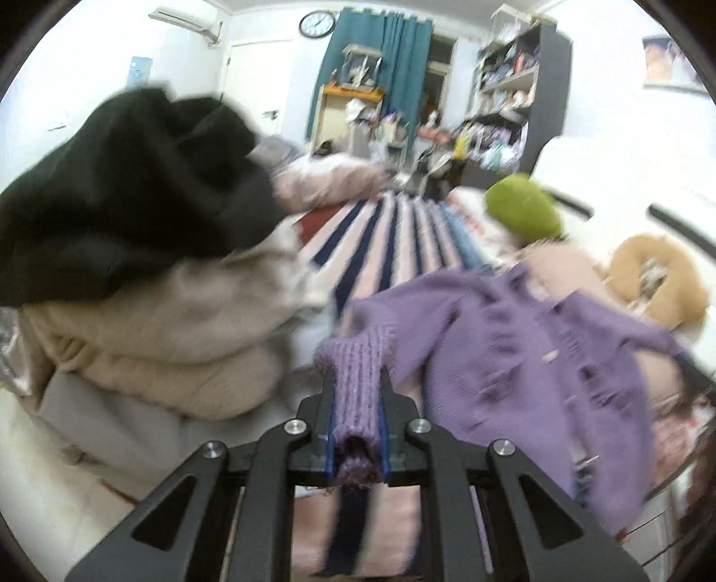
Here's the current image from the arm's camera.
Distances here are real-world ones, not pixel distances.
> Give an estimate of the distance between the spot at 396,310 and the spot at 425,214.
0.834 m.
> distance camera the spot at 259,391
0.171 m.
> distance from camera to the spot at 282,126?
2.590 m.
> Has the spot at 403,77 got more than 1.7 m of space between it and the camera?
Yep.
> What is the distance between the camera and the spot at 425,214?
1.084 m.
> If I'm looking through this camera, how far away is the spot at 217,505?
0.046 m.
